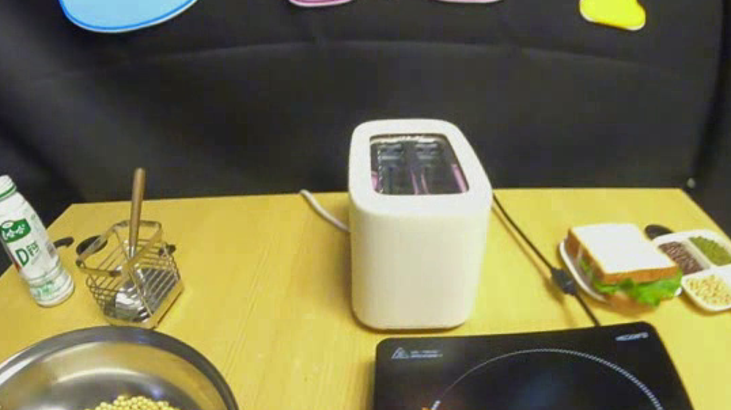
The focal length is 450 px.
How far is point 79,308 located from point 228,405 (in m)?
0.359

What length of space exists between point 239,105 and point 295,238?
0.302 m

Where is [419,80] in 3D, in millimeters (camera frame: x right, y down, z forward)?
(98, -242, 726)

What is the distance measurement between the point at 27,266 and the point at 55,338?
177mm

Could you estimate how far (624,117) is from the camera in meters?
0.780

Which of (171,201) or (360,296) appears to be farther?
(171,201)

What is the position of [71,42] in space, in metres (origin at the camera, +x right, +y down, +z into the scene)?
(-0.511, -0.351, 0.610)

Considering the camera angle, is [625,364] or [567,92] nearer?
[625,364]

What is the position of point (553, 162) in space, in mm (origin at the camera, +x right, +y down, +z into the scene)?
(383, -101, 826)

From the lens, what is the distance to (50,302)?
0.462 m

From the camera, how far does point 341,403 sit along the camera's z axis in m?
0.358

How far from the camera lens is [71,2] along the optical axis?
1.829 feet

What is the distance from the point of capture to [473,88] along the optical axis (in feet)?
2.419

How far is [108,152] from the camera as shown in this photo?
28.64 inches

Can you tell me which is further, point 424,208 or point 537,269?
point 537,269

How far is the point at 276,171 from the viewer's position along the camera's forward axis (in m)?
0.801

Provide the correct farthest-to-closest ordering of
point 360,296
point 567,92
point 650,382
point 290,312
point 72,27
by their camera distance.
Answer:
point 567,92, point 72,27, point 290,312, point 360,296, point 650,382

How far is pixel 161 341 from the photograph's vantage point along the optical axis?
0.317 m

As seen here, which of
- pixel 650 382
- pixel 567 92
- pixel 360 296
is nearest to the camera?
pixel 650 382

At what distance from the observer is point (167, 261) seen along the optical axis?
1.598ft

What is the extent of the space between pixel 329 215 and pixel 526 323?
1.111 feet

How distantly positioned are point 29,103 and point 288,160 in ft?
1.729

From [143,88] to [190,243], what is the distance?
34.7cm
